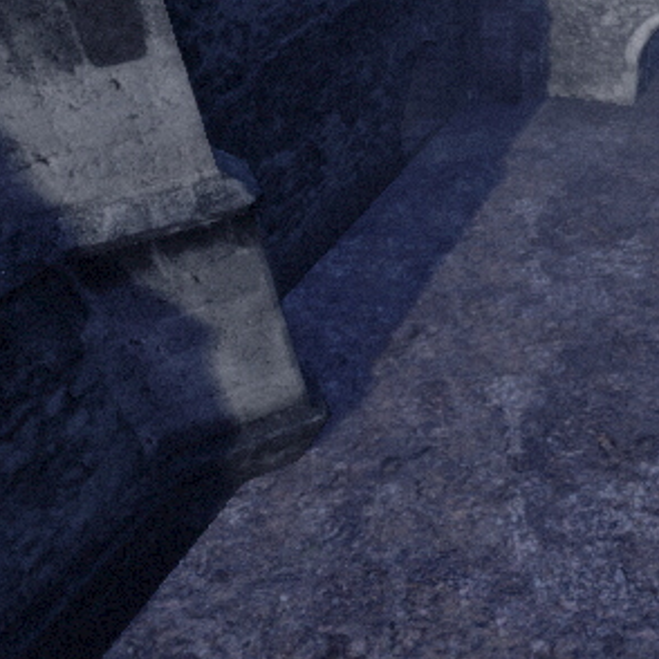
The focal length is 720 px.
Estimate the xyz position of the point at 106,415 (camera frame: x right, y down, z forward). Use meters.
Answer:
(-1.46, 0.60, 5.39)

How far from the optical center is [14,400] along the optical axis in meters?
4.80

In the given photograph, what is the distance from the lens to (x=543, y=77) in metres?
11.2

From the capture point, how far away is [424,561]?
5.24 m

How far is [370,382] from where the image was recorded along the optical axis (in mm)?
6853

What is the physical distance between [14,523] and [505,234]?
5770 mm

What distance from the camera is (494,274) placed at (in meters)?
7.79

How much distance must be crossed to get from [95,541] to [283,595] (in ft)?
4.51

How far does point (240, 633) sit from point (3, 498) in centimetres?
174

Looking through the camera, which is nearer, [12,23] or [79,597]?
[12,23]

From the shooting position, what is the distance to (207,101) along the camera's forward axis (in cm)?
666

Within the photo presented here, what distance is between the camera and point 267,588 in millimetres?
5392

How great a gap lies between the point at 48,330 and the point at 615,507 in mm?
4100

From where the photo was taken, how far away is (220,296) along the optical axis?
5356 millimetres

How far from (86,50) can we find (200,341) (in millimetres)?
2051

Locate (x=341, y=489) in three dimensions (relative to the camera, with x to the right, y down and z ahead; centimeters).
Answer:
(15, 131, 594)

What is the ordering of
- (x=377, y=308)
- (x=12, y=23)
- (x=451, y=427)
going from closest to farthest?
(x=12, y=23) → (x=451, y=427) → (x=377, y=308)

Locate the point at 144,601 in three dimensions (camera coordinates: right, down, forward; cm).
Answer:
(-125, 196, 554)

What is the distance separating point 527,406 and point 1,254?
4.08 metres

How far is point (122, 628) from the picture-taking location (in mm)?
5414

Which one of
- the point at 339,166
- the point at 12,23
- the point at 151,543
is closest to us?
the point at 12,23

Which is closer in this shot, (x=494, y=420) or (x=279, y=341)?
(x=279, y=341)

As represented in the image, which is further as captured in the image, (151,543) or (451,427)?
(451,427)
